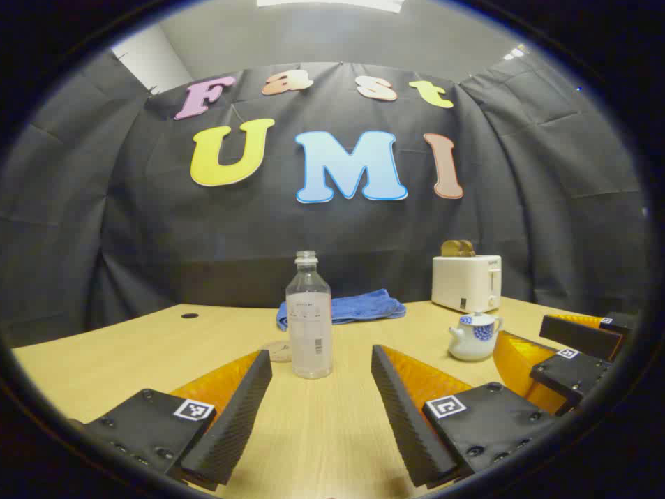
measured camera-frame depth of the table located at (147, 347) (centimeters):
30.5
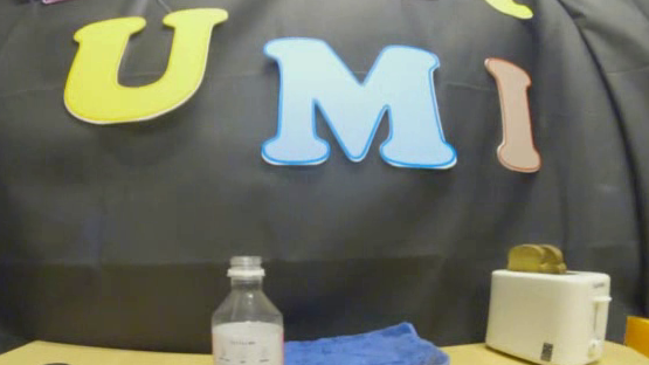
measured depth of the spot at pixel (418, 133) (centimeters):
72.1
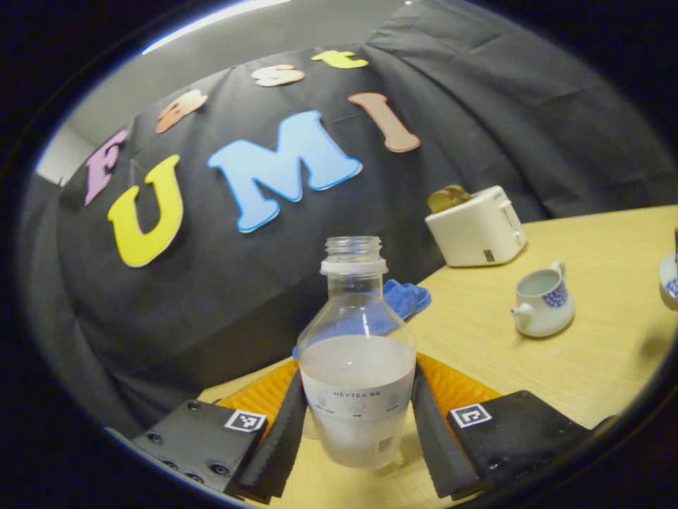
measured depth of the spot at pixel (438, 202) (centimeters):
46.3
